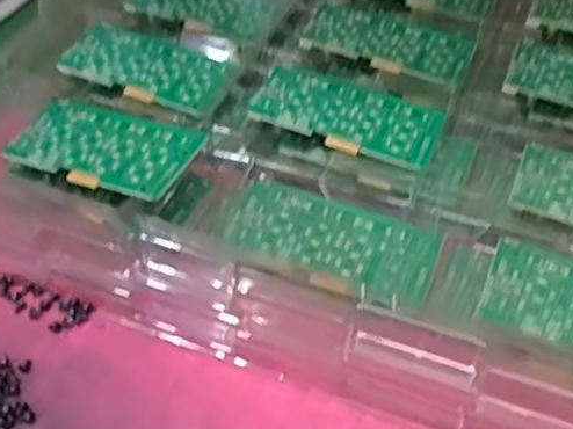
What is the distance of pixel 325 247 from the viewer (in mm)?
336

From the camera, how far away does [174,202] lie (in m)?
0.360

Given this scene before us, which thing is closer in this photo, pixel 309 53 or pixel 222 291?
pixel 222 291

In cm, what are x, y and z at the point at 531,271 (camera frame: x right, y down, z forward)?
(10.5, 2.5, 31.9)

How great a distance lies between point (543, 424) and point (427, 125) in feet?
0.508

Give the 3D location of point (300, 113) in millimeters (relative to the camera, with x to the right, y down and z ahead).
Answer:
(7, -52, 375)

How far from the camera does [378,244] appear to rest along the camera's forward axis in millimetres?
339

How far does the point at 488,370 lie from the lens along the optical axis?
0.301 m

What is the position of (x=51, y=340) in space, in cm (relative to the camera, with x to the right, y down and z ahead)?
(-10.6, 5.7, 33.4)

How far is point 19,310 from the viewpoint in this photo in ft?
1.133

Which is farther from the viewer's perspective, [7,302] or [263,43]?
[263,43]

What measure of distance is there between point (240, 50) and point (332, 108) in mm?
77

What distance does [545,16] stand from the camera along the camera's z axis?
1.418 feet

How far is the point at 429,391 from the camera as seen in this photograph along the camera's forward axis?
30.5cm

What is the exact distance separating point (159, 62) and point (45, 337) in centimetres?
16.6

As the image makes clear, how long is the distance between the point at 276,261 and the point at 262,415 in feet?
0.219

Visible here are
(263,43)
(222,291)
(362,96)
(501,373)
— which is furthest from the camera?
(263,43)

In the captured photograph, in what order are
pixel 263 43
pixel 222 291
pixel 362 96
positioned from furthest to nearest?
1. pixel 263 43
2. pixel 362 96
3. pixel 222 291

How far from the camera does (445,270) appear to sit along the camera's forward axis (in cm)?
33.4

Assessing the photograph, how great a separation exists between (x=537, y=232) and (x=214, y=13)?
229mm

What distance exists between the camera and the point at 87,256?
35.0 centimetres

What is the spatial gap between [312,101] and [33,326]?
6.90 inches

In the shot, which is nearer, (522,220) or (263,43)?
(522,220)
